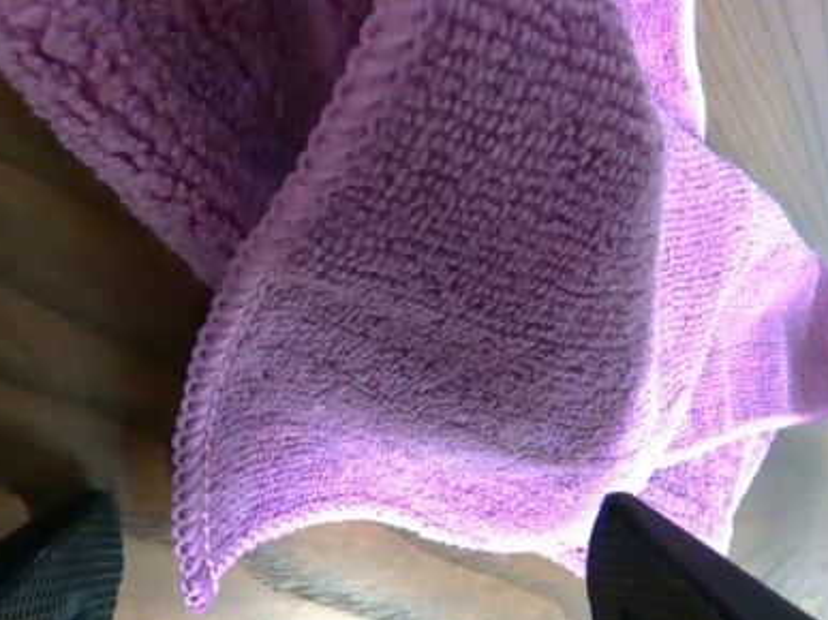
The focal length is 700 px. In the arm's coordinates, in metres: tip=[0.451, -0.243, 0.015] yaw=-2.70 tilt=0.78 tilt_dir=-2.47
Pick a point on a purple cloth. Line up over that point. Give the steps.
Purple cloth: pixel (369, 86)
Where the gripper would land: (293, 496)
Error right in the picture ≈ -0.001 m
Error up in the picture ≈ 0.058 m
Picture right, in the arm's axes = (cos(yaw), sin(yaw)) = (cos(-2.70), sin(-2.70)) = (-0.904, -0.427)
Picture up, in the arm's axes = (-sin(yaw), cos(yaw)) = (0.427, -0.904)
Move = error right × picture right + error up × picture up = -0.001 × (-0.904, -0.427) + 0.058 × (0.427, -0.904) = (0.026, -0.052) m
Target = tip + move = (0.451, -0.243) + (0.026, -0.052) = (0.477, -0.295) m
Length of the move = √(0.026² + (-0.052)²) = 0.058 m
Lined up already (within 0.02 m)? 0.058 ≥ 0.02, so no
